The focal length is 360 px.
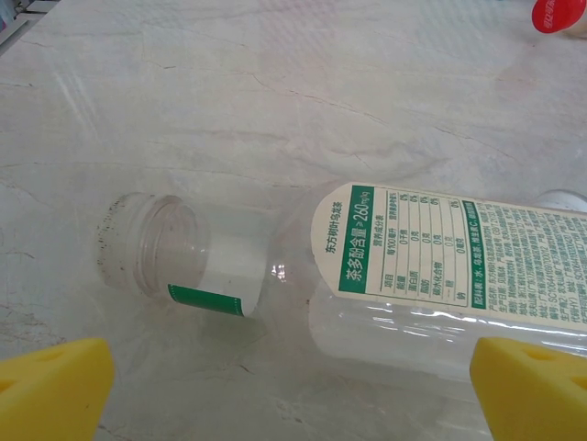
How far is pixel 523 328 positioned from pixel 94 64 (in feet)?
1.027

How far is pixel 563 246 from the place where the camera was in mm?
100

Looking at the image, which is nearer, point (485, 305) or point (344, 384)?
point (485, 305)

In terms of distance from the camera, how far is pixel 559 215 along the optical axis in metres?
0.109

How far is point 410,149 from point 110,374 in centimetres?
19.6

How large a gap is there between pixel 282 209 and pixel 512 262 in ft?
0.376

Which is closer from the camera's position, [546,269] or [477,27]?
[546,269]

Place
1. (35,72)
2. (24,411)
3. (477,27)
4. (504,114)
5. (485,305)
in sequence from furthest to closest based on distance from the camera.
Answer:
(477,27) → (35,72) → (504,114) → (485,305) → (24,411)

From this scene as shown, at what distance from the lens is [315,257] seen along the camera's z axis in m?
0.103

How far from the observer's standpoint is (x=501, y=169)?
0.212 meters

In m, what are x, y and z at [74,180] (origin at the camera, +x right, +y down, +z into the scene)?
(-0.120, -0.023, 0.201)

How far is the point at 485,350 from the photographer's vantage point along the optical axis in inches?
3.47

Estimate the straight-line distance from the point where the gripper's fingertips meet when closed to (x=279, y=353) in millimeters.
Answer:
56

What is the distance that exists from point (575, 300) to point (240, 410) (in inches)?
4.42

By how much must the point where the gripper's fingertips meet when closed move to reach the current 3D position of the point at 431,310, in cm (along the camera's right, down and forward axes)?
(3.7, -1.2, 0.2)

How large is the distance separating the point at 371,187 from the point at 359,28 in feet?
0.837

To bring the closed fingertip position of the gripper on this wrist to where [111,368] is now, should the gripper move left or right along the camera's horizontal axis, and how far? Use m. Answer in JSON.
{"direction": "left", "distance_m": 0.048}

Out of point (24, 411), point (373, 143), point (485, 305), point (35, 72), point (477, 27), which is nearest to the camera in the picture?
point (24, 411)

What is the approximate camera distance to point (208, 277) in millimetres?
116

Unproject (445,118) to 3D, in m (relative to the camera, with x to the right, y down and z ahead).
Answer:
(0.106, -0.070, 0.241)

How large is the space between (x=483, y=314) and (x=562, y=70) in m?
0.287

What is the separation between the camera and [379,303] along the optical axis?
0.097m

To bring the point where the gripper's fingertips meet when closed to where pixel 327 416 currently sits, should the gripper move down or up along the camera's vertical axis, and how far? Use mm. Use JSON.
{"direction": "down", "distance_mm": 37}

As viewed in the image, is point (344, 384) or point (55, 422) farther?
point (344, 384)

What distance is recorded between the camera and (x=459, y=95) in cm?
25.7

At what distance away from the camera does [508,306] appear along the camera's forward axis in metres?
0.092

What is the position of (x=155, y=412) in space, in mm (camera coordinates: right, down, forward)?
(-49, 71, 132)
